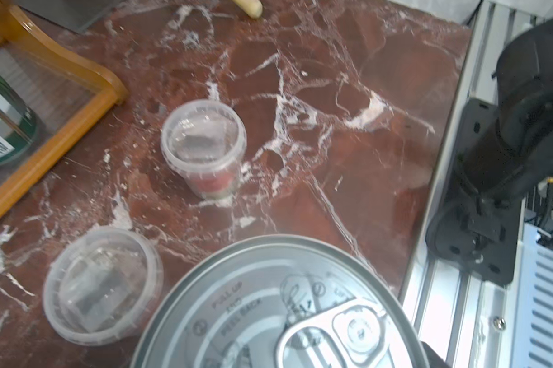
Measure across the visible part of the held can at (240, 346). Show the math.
Real span ≈ 7.4 cm
Opposite edges: (136, 346), (424, 346)
Apparent span = 424 - 136 = 288 px
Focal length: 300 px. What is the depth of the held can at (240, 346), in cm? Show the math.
Depth = focal length · real span / apparent span = 300 · 7.4 / 288 = 7.7 cm
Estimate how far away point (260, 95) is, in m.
0.362
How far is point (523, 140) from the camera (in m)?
0.227
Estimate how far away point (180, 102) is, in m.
0.352
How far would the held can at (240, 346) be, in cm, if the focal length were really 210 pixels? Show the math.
Depth = focal length · real span / apparent span = 210 · 7.4 / 288 = 5.4 cm
